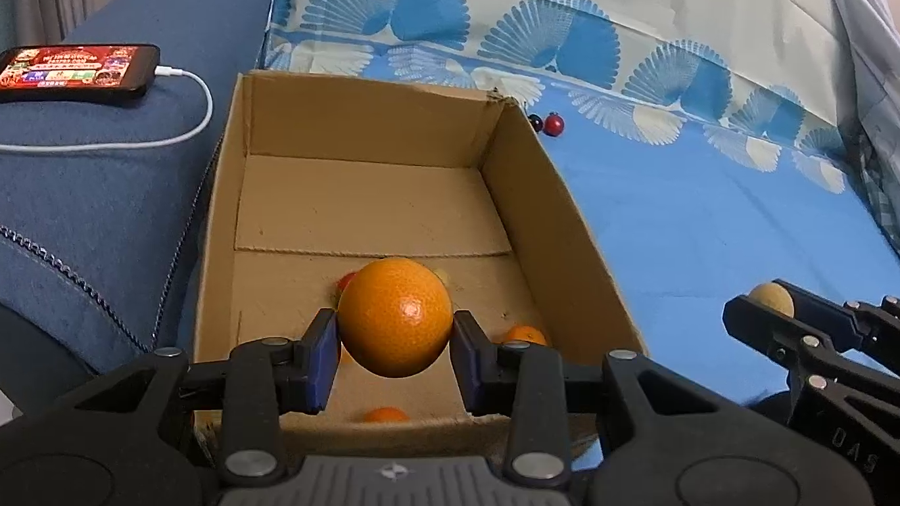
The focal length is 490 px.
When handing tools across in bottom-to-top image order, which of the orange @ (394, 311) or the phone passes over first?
The orange.
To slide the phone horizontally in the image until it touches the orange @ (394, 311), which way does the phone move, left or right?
Right.
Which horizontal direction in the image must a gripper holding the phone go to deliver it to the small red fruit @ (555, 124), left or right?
Right.
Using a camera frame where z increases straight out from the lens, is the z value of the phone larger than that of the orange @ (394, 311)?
Yes.
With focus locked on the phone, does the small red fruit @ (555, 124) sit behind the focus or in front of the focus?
Behind the focus.
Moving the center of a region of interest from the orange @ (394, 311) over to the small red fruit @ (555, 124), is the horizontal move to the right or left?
Right.
